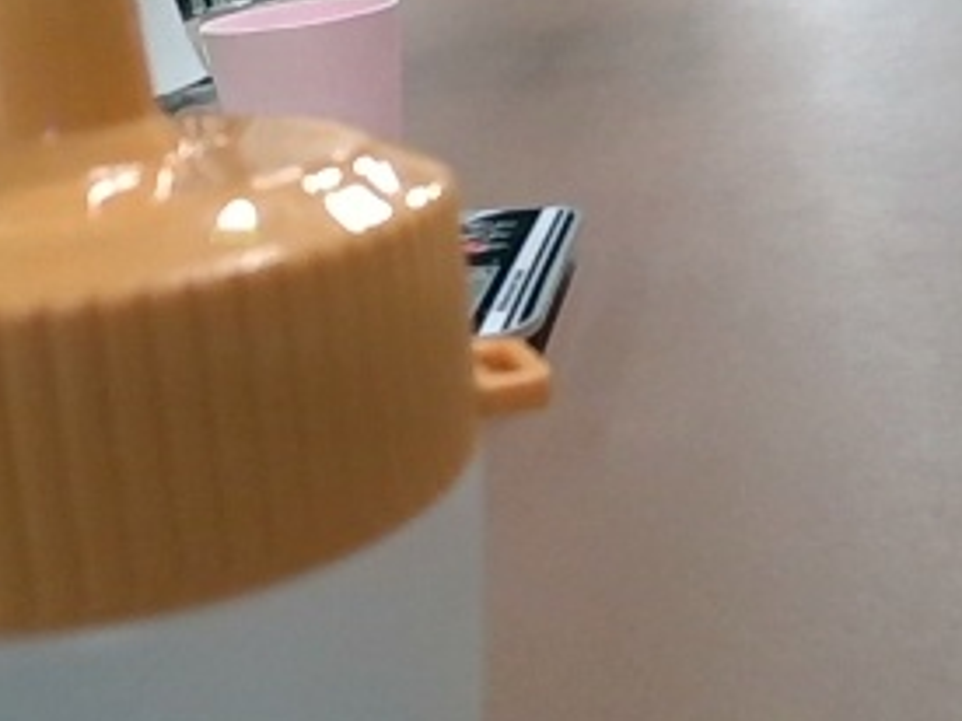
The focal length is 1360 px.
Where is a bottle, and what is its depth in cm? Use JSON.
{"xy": [82, 407], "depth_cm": 8.2}
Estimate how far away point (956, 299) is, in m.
0.450
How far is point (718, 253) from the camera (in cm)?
53.4
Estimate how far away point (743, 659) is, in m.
0.292
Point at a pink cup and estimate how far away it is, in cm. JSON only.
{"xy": [306, 57], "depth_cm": 48.3}
